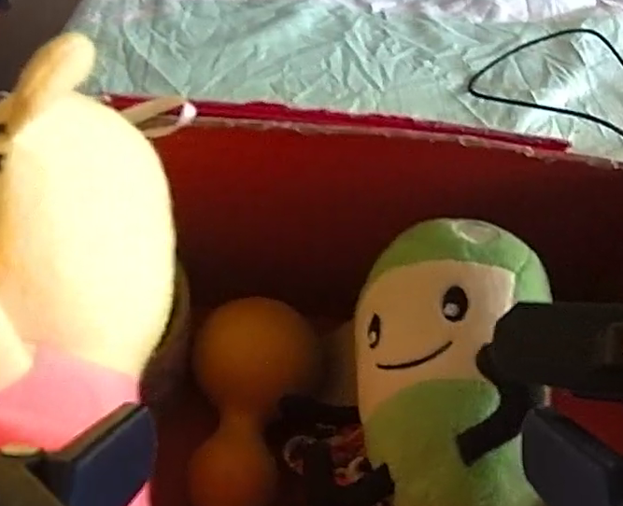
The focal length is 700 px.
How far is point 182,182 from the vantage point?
0.276 metres

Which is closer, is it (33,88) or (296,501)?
(33,88)

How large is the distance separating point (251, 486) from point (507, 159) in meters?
0.162

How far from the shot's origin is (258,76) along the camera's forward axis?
0.476 meters

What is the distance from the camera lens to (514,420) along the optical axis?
0.193 m

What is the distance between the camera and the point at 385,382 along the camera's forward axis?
22.8 cm

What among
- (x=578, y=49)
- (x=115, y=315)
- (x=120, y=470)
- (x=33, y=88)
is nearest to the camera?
(x=120, y=470)

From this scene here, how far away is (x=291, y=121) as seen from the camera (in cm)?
25.6

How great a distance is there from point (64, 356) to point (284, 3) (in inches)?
16.68

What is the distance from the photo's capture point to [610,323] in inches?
4.70

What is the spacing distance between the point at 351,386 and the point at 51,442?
5.51 inches

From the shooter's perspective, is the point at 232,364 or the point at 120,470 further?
the point at 232,364

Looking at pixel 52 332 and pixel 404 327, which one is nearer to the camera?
pixel 52 332

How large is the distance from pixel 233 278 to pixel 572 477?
0.223 m

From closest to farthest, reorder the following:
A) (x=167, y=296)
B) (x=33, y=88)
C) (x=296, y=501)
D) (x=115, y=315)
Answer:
1. (x=33, y=88)
2. (x=115, y=315)
3. (x=167, y=296)
4. (x=296, y=501)

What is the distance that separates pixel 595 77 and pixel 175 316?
41.7 centimetres

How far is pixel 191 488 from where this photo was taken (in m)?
0.259

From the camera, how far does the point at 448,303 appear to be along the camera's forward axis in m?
0.230

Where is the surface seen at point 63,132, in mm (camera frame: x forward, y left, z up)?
(187, 71, 34)

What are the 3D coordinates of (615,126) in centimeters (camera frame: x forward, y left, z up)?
(49.3, -23.3, 9.7)

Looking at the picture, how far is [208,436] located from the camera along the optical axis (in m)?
0.281

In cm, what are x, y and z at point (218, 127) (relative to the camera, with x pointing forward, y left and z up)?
(25.4, 3.5, 4.6)

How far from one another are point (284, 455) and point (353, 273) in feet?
0.288
